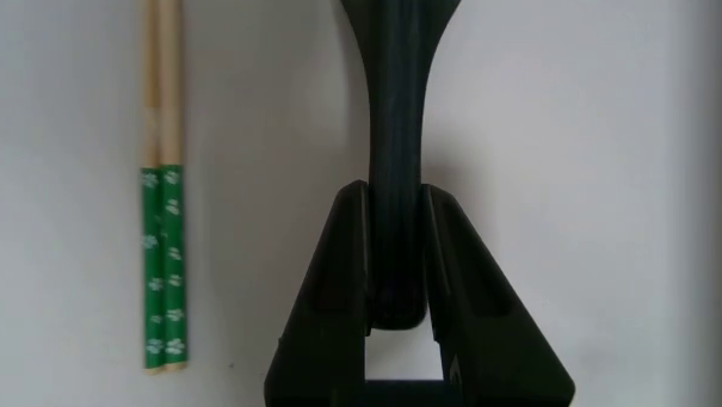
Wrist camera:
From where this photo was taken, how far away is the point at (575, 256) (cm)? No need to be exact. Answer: approximately 16 cm
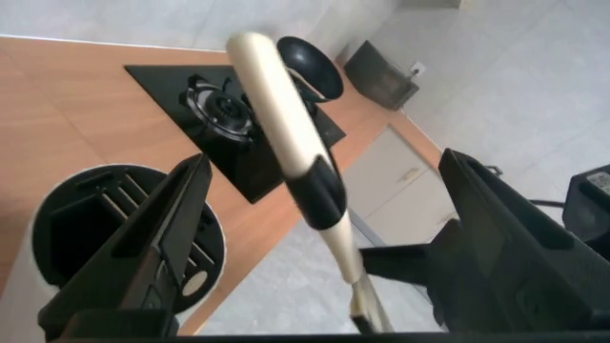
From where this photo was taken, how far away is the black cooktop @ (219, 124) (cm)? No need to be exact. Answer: approximately 68 cm
